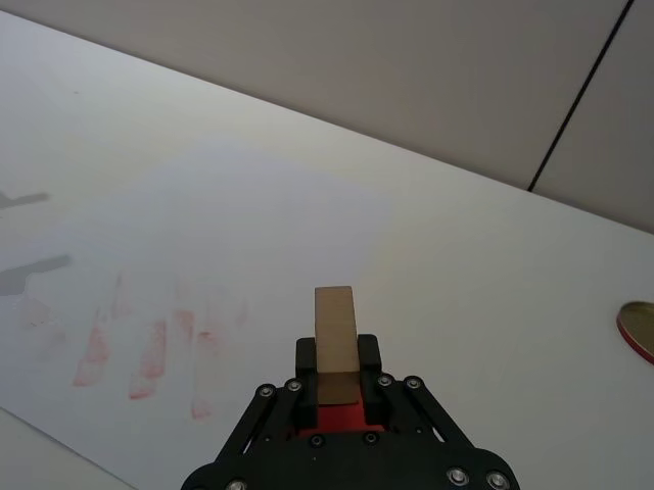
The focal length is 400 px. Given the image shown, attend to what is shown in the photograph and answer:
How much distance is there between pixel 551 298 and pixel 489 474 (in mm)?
258

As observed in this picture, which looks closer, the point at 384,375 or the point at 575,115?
the point at 384,375

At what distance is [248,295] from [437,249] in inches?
6.25

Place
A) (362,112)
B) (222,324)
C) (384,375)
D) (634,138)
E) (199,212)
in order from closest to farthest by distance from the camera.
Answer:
(384,375) → (222,324) → (199,212) → (634,138) → (362,112)

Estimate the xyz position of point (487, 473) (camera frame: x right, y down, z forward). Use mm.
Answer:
(39, 56, 98)

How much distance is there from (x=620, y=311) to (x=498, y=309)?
105mm

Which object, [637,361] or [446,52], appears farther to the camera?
[446,52]

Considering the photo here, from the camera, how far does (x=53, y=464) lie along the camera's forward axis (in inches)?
7.26

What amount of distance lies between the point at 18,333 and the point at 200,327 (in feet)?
0.326

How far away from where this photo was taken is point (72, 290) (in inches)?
9.83

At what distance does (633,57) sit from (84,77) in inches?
22.01

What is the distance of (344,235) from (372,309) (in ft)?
0.237

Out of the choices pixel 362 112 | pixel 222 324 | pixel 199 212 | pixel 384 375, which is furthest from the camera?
pixel 362 112

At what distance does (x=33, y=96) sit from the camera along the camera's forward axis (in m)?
0.388

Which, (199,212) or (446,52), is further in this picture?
(446,52)

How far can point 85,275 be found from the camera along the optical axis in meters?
0.259

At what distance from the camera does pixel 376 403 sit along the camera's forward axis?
0.144 metres

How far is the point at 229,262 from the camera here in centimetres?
28.5

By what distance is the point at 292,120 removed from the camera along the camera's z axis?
1.464 feet

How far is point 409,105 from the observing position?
0.481m

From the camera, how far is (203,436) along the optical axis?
203mm

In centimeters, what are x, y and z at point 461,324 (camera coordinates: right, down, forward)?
(9.3, 5.6, 28.3)

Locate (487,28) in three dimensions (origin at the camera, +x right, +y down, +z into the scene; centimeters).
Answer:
(16.4, -22.5, 41.2)
